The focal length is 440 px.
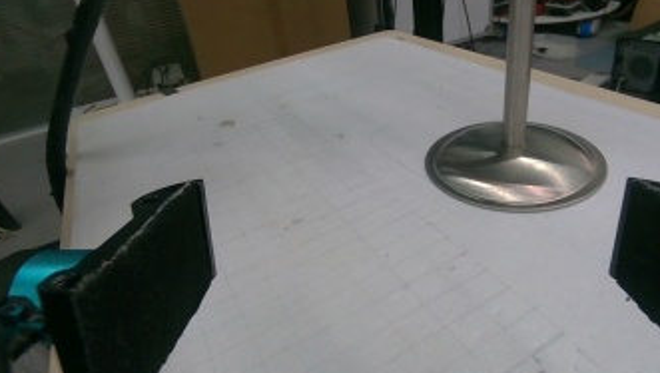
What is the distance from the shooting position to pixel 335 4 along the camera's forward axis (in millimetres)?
2174

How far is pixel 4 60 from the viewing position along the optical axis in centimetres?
252.2

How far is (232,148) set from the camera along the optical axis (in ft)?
1.564

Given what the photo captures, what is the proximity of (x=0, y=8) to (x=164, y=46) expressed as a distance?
2.616ft

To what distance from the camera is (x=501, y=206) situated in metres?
0.309

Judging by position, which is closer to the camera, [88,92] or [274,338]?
[274,338]

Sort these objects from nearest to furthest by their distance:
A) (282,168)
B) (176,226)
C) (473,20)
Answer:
(176,226) < (282,168) < (473,20)

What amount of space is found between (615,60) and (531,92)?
1409 millimetres

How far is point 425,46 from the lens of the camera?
696mm

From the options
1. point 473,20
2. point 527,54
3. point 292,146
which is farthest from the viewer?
point 473,20

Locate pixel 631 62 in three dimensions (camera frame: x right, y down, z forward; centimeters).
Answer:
(110.2, -45.3, 148.7)

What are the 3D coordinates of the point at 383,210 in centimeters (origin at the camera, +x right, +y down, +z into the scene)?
(4.2, 1.8, 33.5)

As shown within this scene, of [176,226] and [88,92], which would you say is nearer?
[176,226]

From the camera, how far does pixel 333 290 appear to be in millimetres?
272

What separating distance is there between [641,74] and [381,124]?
1509 mm

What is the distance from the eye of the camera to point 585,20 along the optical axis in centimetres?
275.9

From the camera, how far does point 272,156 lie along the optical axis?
445 millimetres

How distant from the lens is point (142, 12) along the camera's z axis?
255.9cm

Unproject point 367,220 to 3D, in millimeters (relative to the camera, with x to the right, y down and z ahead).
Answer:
(29, 25, 327)

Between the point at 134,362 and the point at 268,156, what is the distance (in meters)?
0.381

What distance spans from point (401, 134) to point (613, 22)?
336.2 cm

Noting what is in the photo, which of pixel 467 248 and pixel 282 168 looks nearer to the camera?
pixel 467 248

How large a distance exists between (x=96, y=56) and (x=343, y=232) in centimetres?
274.4
